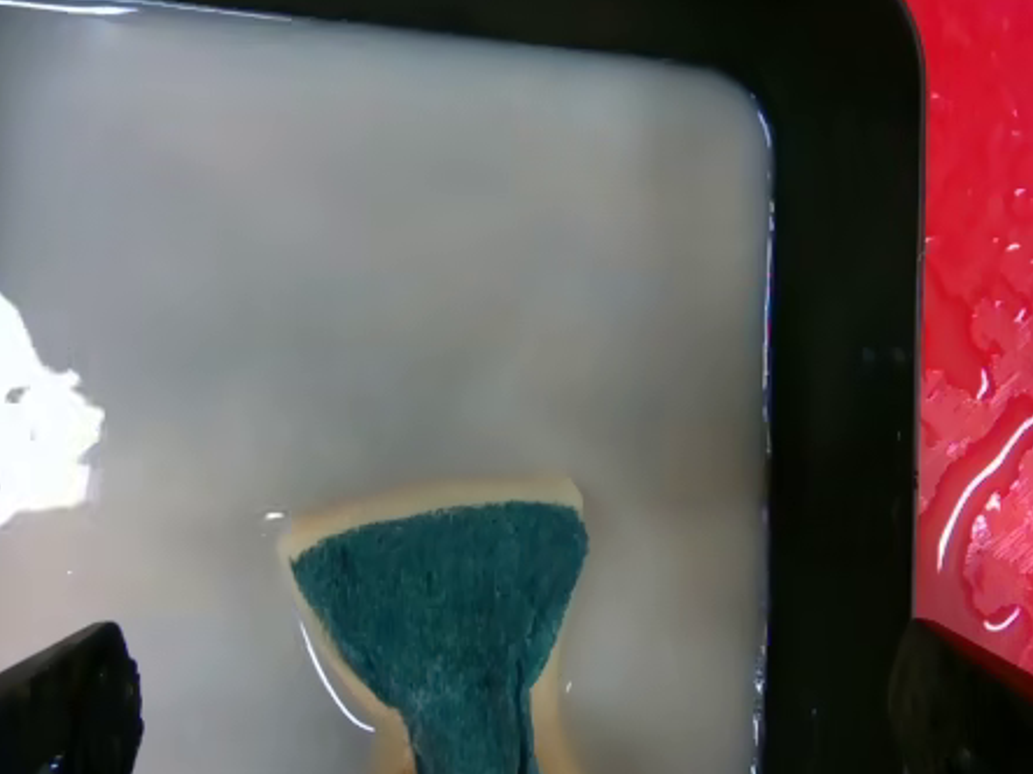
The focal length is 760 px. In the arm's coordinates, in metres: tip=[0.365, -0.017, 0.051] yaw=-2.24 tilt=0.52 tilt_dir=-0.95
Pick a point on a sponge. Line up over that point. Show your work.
Sponge: pixel (434, 567)
Spot straight below the gripper: (489, 622)
Gap right in the picture ≈ -0.008 m
Gap up in the picture ≈ 0.007 m
Picture right, in the arm's axes = (cos(yaw), sin(yaw)) = (cos(-2.24), sin(-2.24)) = (-0.620, -0.784)
Picture up, in the arm's axes = (-sin(yaw), cos(yaw)) = (0.784, -0.620)
Move = gap right × picture right + gap up × picture up = -0.008 × (-0.620, -0.784) + 0.007 × (0.784, -0.620) = (0.010, 0.002) m
New position = tip + move = (0.365, -0.017) + (0.010, 0.002) = (0.375, -0.015) m
Length of the move = √(0.010² + 0.002²) = 0.010 m
Lined up already (within 0.02 m)? 0.010 < 0.02, so yes
